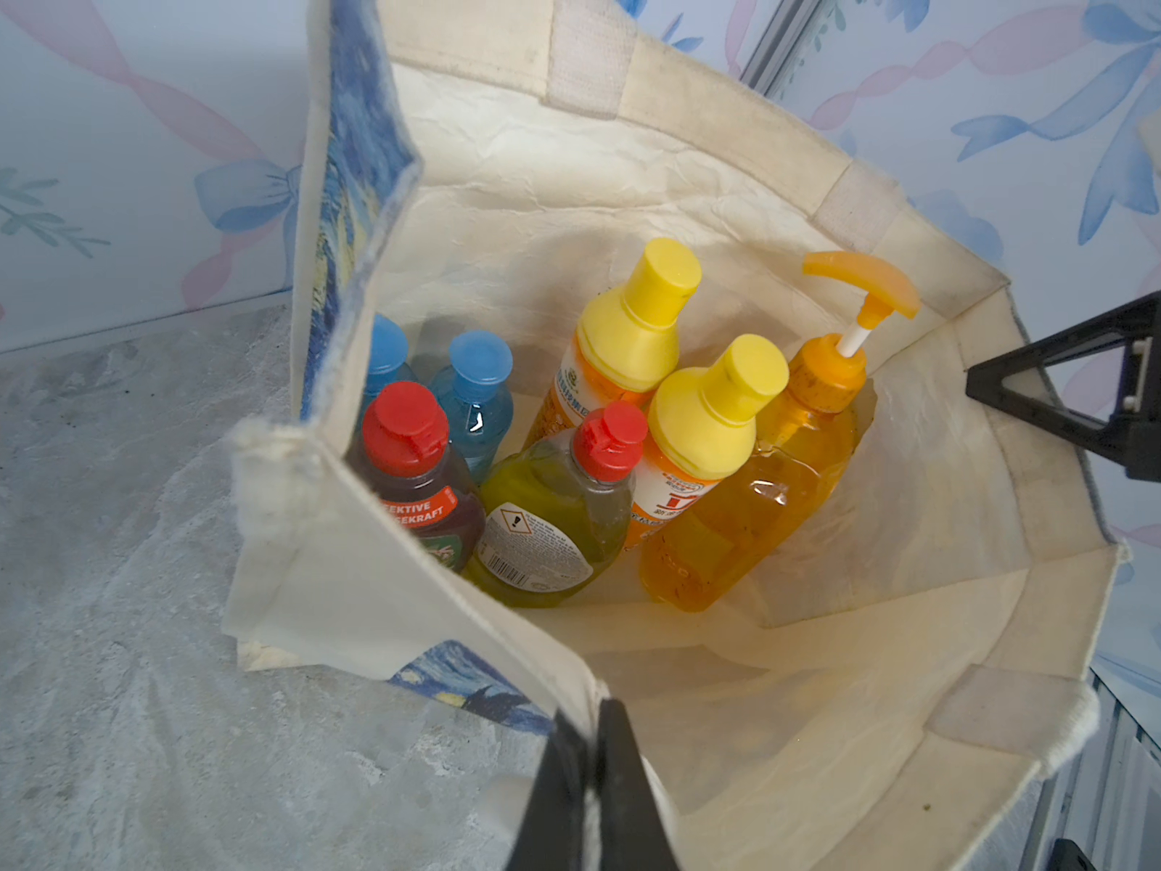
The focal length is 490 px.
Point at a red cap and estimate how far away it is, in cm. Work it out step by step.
Pixel: (609, 437)
Opposite edges: (585, 472), (638, 409)
Size in the image = sqrt((638 - 585)**2 + (472 - 409)**2) = 82 px
Physical size ~ 3.5 cm
Depth = focal length * physical size / size in the image = 490 * 3.5 / 82 = 20.9 cm
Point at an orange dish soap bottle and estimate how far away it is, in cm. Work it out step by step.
Pixel: (624, 349)
Opposite edges: (575, 332), (669, 374)
Size in the image = sqrt((669 - 575)**2 + (374 - 332)**2) = 103 px
Physical size ~ 5.1 cm
Depth = focal length * physical size / size in the image = 490 * 5.1 / 103 = 24.3 cm
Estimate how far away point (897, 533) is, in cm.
28.9
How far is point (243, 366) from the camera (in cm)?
36.5
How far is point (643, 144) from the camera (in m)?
0.21
